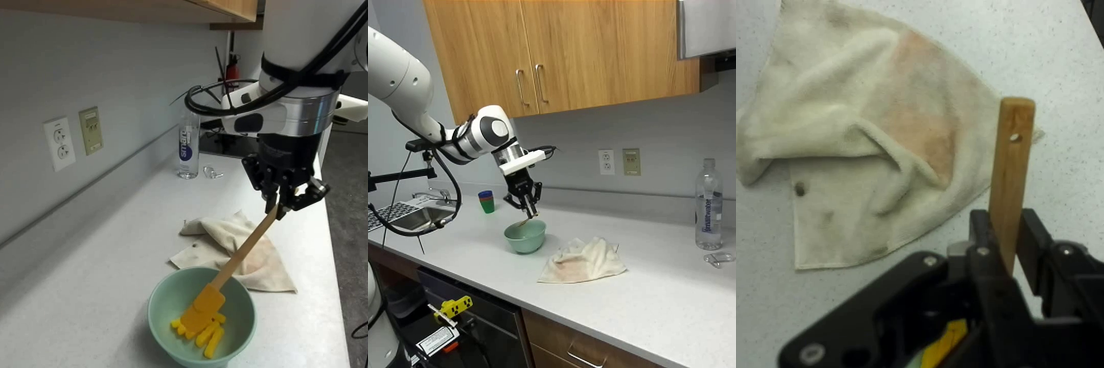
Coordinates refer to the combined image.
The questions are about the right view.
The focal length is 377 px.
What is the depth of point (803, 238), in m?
0.388
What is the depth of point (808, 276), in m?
0.393
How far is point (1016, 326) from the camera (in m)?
0.085
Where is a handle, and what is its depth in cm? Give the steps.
Position in the image: (1009, 160)
Edges: (991, 184), (1024, 188)
Apparent size = sqrt((1024 - 991)^2 + (188 - 184)^2) = 33 px
Real size: about 1.4 cm
Depth = focal length * real size / apparent size = 377 * 1.4 / 33 = 16.0 cm
